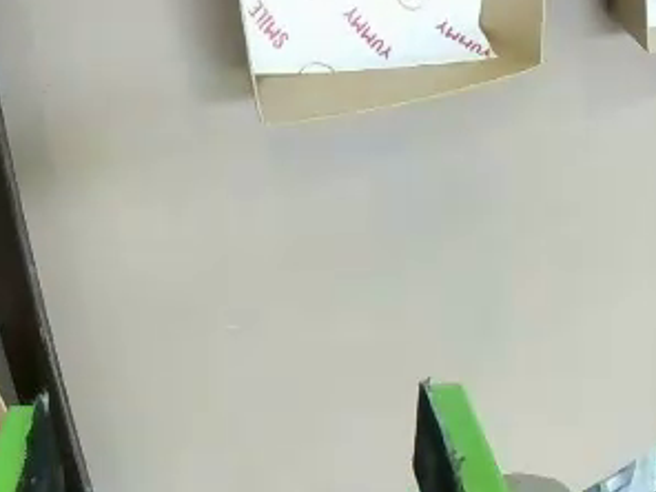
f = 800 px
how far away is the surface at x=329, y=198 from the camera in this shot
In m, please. About 0.333 metres.
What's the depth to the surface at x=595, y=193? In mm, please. Roughly 412 millimetres from the viewpoint.
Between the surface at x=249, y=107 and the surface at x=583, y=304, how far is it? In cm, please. They're about 24.2 centimetres apart.
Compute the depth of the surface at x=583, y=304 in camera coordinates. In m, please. Close to 0.442 metres.
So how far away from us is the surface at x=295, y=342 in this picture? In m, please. Looks like 0.355 metres.
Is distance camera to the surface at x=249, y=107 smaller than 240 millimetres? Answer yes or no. No
